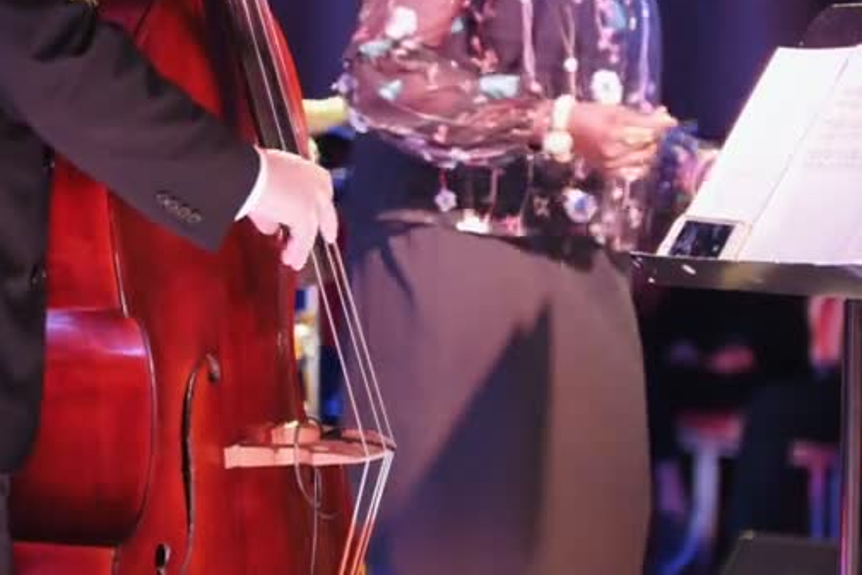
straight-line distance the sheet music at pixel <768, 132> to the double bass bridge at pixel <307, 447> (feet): 2
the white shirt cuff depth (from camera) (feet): 8
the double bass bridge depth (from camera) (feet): 9
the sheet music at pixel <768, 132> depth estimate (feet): 9
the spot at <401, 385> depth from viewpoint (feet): 11
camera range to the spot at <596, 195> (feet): 10
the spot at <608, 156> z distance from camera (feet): 10
